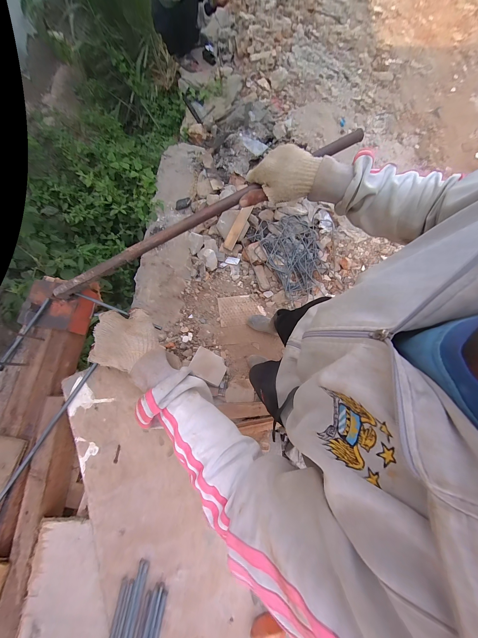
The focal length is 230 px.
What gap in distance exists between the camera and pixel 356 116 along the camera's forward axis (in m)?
1.91

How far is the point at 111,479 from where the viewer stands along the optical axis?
34.9 centimetres

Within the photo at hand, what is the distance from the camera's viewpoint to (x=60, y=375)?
41.5 cm

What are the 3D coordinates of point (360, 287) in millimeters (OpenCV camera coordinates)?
(139, -36, 258)

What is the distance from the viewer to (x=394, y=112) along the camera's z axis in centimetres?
193.1

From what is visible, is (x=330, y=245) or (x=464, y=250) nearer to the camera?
(x=464, y=250)

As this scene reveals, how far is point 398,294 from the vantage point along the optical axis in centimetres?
20.8

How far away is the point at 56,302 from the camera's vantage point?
42.3cm

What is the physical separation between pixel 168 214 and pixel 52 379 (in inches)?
60.37

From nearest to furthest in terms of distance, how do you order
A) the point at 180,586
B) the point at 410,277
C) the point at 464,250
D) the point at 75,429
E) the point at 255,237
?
the point at 464,250, the point at 410,277, the point at 180,586, the point at 75,429, the point at 255,237

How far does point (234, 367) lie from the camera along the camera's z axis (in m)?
1.33

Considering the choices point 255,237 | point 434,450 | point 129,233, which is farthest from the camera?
point 129,233

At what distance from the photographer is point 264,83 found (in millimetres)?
1935

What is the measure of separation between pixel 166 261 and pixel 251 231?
0.60 meters

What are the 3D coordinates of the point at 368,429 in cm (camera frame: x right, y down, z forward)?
(10.0, 8.5, 17.4)

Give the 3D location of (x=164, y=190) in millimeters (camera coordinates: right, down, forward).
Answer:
(-583, -1008, 1761)

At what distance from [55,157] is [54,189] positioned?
0.24 meters

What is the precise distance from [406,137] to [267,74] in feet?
4.30

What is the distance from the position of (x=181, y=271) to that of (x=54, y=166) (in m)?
1.10

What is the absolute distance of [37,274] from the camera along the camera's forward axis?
1312mm

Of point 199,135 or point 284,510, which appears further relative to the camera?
point 199,135

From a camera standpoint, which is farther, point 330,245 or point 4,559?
point 330,245

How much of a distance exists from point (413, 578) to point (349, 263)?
5.232ft
